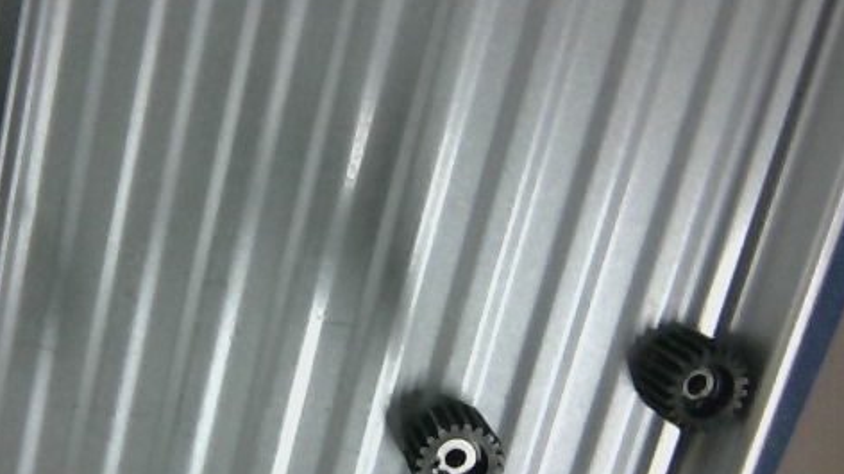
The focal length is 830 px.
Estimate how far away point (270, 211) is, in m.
0.190
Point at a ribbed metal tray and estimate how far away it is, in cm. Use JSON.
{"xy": [317, 111], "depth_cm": 18.6}
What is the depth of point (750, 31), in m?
0.183
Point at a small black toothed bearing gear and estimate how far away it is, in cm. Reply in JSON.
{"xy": [691, 378], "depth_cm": 19.1}
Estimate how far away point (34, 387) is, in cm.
19.8
